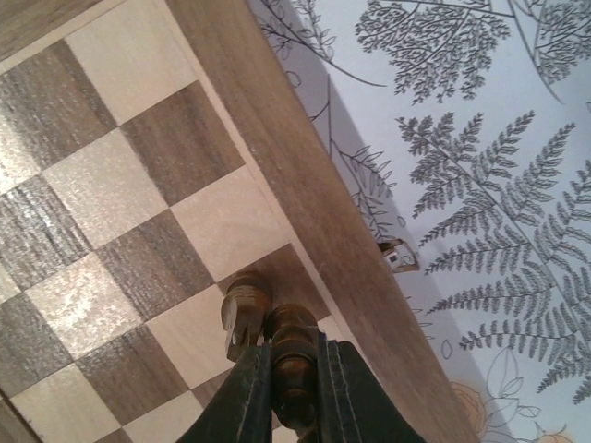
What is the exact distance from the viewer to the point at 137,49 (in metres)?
0.124

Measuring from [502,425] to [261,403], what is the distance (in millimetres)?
169

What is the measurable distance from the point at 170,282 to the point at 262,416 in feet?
0.281

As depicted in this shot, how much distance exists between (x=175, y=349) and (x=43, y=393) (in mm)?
51

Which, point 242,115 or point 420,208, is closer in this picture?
point 242,115

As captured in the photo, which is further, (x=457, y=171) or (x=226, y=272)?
(x=457, y=171)

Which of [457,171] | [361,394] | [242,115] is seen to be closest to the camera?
[361,394]

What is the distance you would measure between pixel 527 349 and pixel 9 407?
211 millimetres

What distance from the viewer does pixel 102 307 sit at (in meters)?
0.137

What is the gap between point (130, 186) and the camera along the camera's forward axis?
0.131 meters

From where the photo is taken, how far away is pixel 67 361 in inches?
5.52

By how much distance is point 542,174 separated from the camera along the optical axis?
0.162 meters

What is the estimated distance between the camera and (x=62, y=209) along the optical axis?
0.131 metres

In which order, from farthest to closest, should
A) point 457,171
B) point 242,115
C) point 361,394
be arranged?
point 457,171 > point 242,115 > point 361,394

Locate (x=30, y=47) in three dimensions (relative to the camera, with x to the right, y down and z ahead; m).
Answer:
(-0.083, -0.054, 0.122)

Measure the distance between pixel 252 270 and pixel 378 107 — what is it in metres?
0.079

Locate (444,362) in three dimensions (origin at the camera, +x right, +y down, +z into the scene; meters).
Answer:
(0.066, 0.063, 0.175)

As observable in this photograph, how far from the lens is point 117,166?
0.425ft

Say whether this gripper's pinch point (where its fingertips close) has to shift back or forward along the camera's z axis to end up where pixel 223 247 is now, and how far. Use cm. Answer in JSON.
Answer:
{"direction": "forward", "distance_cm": 4.1}

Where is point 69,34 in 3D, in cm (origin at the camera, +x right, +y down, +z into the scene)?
(-7.0, -5.8, 12.2)

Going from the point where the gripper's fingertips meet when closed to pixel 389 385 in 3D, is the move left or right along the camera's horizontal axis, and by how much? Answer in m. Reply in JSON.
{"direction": "right", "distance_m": 0.034}

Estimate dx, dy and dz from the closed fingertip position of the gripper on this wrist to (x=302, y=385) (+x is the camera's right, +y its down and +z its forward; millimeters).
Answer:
(0, -6, -25)

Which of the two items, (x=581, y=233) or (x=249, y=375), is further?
(x=581, y=233)

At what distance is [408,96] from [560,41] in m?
0.062

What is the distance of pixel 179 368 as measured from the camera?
0.143 m

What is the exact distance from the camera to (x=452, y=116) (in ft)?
0.513

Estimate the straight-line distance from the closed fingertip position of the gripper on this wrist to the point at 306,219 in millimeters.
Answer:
54
